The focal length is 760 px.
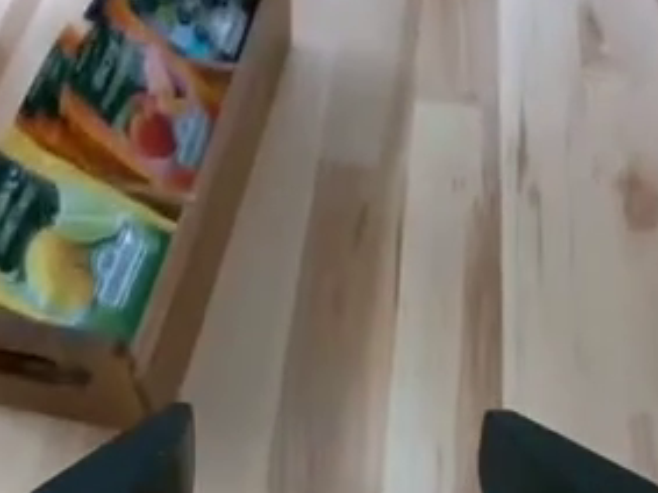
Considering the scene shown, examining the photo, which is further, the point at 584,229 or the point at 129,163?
the point at 584,229

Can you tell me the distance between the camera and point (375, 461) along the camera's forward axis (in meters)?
0.279

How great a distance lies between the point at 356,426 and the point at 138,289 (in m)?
0.098

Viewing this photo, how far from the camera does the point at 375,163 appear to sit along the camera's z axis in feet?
1.221

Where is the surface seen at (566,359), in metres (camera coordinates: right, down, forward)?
(0.096, 0.046, 0.308)

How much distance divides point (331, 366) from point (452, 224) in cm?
9.3

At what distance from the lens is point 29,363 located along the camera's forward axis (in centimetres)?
26.3

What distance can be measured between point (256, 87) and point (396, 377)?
151 mm

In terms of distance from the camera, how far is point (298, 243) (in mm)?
342

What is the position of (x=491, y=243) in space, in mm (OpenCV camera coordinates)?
(72, -1, 344)

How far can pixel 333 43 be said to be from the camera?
42.8cm

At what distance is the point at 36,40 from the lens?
16.84 inches

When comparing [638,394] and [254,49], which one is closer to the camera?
[638,394]

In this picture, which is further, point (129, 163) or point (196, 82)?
point (196, 82)

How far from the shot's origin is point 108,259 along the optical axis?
27.1cm

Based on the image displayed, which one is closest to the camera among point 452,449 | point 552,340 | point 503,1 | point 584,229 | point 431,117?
point 452,449

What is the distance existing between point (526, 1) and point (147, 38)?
235 millimetres

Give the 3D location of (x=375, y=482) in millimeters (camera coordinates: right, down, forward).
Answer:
(17, 88, 274)

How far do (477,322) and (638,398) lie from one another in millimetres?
69

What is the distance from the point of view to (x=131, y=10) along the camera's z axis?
0.322 m

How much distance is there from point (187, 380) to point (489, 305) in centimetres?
13.1

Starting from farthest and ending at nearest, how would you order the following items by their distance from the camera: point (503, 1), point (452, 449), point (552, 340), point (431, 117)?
point (503, 1) > point (431, 117) > point (552, 340) > point (452, 449)

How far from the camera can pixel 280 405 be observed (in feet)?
0.958
